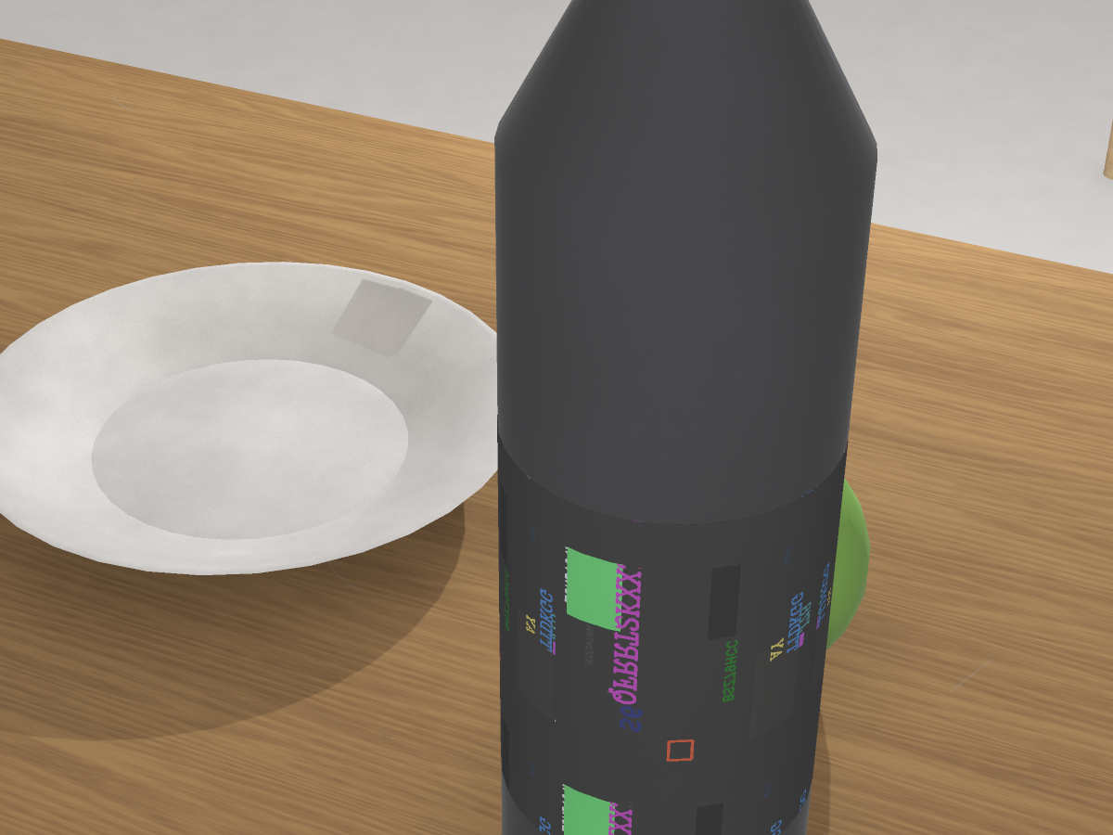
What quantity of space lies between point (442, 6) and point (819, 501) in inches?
94.51

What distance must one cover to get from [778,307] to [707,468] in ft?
0.141

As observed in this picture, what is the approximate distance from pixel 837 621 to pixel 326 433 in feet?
0.751

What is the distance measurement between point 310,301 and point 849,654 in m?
0.279

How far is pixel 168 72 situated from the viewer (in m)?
2.631

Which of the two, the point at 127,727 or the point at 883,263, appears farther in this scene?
the point at 883,263

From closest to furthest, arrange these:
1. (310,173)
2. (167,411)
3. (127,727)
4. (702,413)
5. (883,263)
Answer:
(702,413) < (127,727) < (167,411) < (883,263) < (310,173)

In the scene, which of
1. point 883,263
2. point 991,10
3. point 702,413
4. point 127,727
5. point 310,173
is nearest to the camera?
point 702,413

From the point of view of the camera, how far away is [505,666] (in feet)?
1.791

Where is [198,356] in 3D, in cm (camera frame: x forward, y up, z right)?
(81.7, 2.4, -14.2)

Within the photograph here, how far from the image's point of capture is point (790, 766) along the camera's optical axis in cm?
54.5

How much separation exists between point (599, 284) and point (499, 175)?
0.125 ft

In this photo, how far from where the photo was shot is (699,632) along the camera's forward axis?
49.9cm

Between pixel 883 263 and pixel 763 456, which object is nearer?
pixel 763 456

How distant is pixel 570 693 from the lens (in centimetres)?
52.1

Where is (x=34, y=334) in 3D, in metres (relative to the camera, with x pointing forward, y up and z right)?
(0.797, 0.032, -0.202)

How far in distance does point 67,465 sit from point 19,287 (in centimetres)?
14.8

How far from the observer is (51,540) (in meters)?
0.689

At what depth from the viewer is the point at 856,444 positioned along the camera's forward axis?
0.780 meters

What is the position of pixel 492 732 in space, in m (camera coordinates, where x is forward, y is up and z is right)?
(0.647, -0.099, -0.020)

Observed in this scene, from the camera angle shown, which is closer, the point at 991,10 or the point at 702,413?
the point at 702,413

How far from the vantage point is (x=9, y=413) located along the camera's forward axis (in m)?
0.762

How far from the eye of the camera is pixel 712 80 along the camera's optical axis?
0.434 meters
